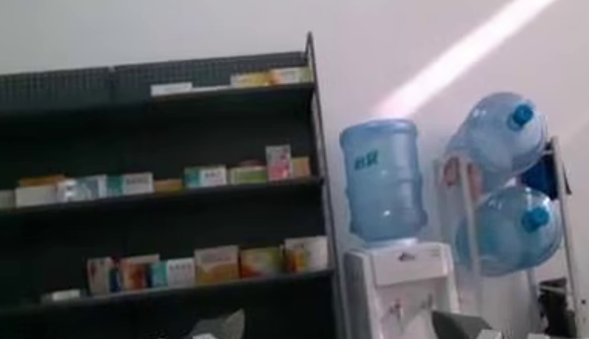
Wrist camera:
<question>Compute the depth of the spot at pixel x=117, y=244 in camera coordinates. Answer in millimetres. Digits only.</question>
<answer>1860</answer>
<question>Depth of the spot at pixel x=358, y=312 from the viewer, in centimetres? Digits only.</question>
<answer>160.7</answer>
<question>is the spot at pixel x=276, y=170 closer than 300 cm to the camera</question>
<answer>Yes</answer>
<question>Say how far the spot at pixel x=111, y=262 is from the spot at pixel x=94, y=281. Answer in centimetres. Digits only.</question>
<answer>9.0</answer>
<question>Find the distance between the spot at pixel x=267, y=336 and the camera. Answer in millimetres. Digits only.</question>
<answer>1830</answer>
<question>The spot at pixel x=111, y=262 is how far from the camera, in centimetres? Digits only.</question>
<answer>180.9</answer>
